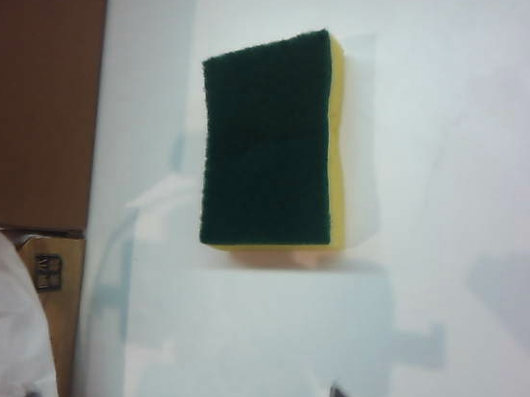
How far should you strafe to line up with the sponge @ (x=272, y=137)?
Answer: Right by 2.8 cm
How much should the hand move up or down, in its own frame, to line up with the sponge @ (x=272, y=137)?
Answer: Up by 0.5 cm
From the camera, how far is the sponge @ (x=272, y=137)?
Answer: 21.6 cm
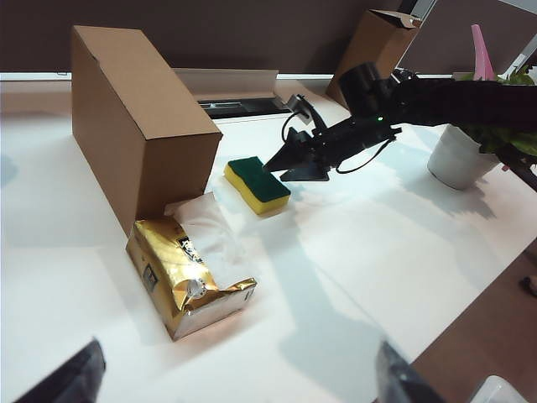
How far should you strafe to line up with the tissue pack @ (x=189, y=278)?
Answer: Left by 8.7 cm
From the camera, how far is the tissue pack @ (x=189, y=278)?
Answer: 41.5 cm
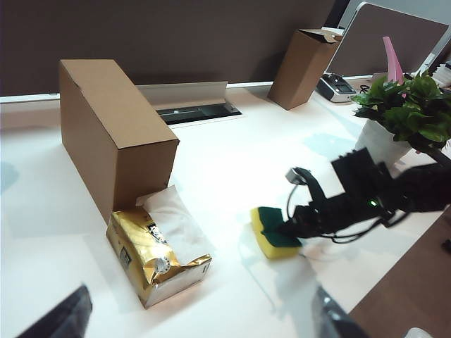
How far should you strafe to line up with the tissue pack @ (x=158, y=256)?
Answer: Left by 9.2 cm
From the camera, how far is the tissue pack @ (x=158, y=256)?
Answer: 43.5 cm
